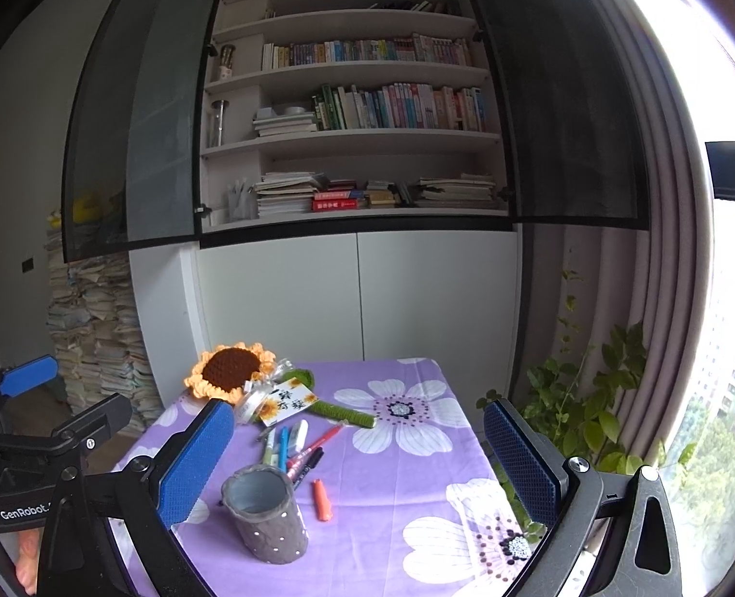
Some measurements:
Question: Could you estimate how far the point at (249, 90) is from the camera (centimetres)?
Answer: about 80.6cm

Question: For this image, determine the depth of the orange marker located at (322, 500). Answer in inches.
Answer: about 11.8in

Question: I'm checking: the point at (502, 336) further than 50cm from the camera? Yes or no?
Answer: yes

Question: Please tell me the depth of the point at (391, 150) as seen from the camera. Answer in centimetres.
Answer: about 106.0cm

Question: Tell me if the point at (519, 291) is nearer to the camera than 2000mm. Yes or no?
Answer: yes

